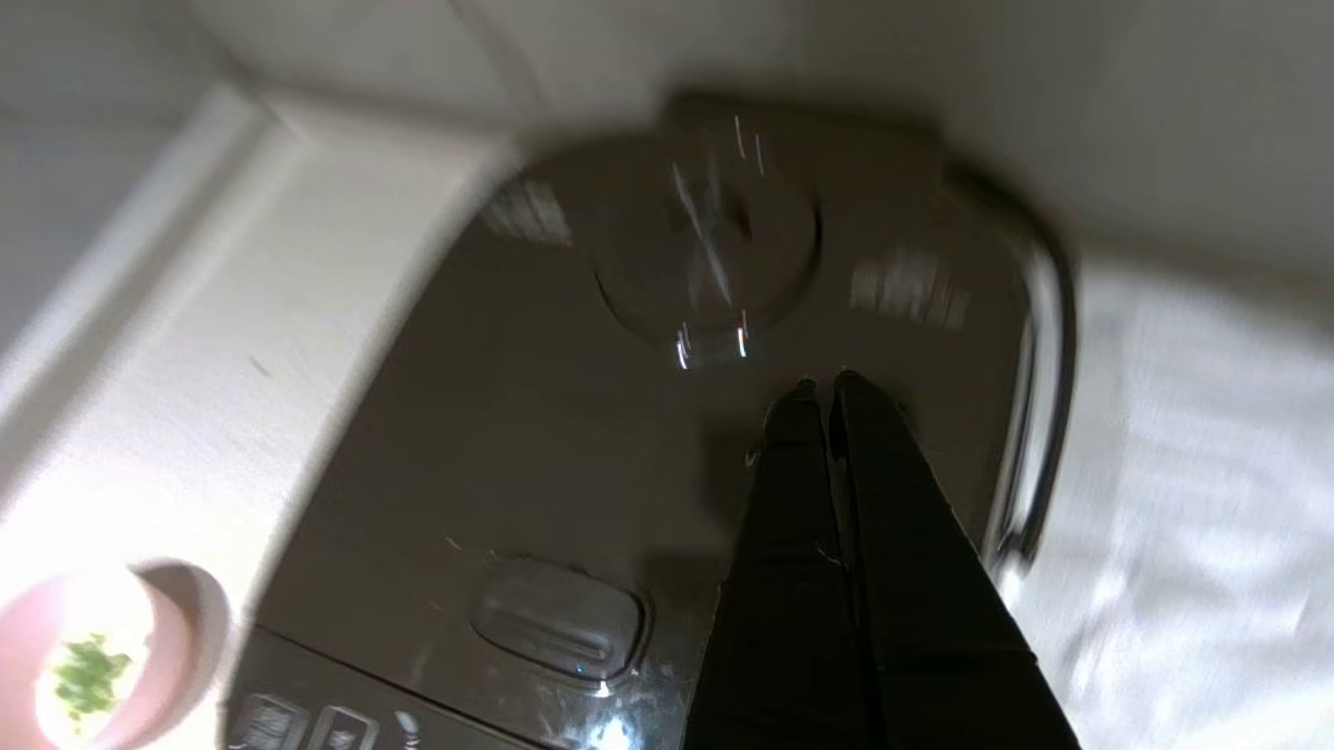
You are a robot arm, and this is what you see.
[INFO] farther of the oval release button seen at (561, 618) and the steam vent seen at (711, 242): the steam vent
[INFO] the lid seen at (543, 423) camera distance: 27 cm
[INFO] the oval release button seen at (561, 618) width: 3 cm
